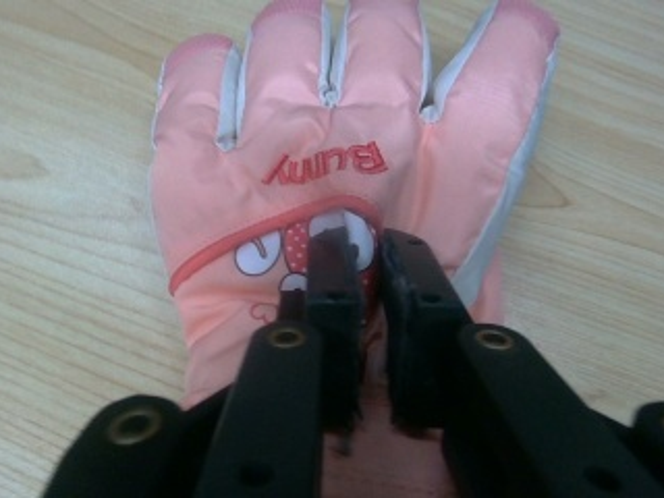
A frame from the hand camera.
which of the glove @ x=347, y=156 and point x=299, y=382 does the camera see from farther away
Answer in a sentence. Comparing how far the glove @ x=347, y=156 and point x=299, y=382 are from the camera, the farther is the glove @ x=347, y=156.
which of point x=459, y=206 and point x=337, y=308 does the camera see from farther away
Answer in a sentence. Comparing how far point x=459, y=206 and point x=337, y=308 are from the camera, the farther is point x=459, y=206.
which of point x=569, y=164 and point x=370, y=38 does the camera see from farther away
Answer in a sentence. Comparing how far point x=569, y=164 and point x=370, y=38 are from the camera, the farther is point x=569, y=164.
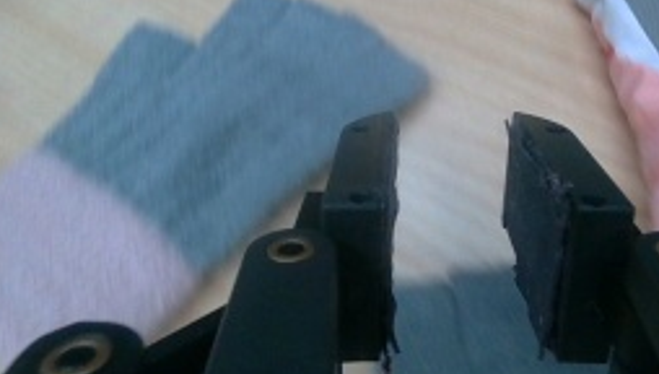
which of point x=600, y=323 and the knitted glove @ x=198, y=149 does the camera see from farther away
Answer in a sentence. Comparing how far point x=600, y=323 and the knitted glove @ x=198, y=149 are from the camera, the farther is the knitted glove @ x=198, y=149.
